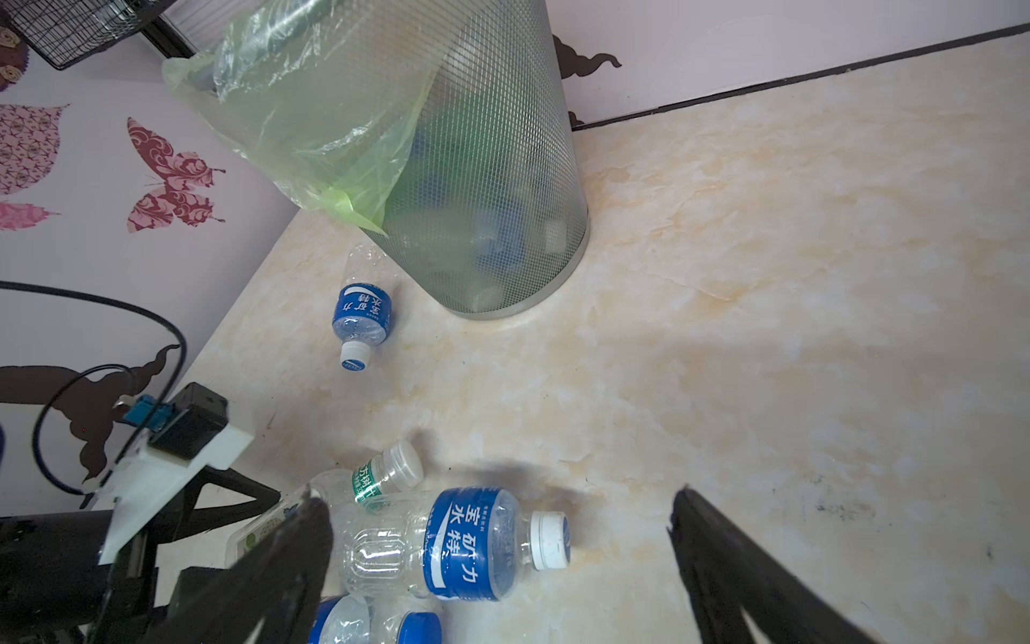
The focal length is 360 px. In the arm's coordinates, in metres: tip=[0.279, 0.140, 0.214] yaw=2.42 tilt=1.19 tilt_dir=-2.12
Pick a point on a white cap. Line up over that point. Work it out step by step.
White cap: at (549, 524)
Where the gripper would land: (619, 577)
Offset right in the picture ~ -0.033 m
Offset up in the picture ~ 0.024 m
Picture right, in the arm's axes = (cos(yaw), sin(yaw)) = (cos(2.42), sin(2.42)) = (-0.751, 0.661)
Picture up, in the arm's axes = (-sin(yaw), cos(yaw)) = (-0.661, -0.751)
Move = offset right * picture right + offset up * picture up = -0.033 * (-0.751, 0.661) + 0.024 * (-0.661, -0.751) = (0.009, -0.040) m
Goal = tip + move = (0.279, 0.140) + (0.009, -0.040) = (0.288, 0.100) m
Distance to move = sqrt(0.009**2 + (-0.040)**2) = 0.041 m
Lined up to begin with (within 0.02 m)? 0.041 >= 0.02, so no
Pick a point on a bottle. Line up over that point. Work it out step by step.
Bottle: at (456, 544)
Where the gripper would land: (619, 577)
Offset right in the picture ~ -0.088 m
Offset up in the picture ~ 0.016 m
Picture right, in the arm's axes = (cos(yaw), sin(yaw)) = (cos(2.42), sin(2.42)) = (-0.751, 0.661)
Picture up, in the arm's axes = (-sin(yaw), cos(yaw)) = (-0.661, -0.751)
Move = offset right * picture right + offset up * picture up = -0.088 * (-0.751, 0.661) + 0.016 * (-0.661, -0.751) = (0.056, -0.070) m
Goal = tip + move = (0.279, 0.140) + (0.056, -0.070) = (0.335, 0.070) m
Distance to move = sqrt(0.056**2 + (-0.070)**2) = 0.090 m
Lined up to begin with (within 0.02 m)? 0.090 >= 0.02, so no
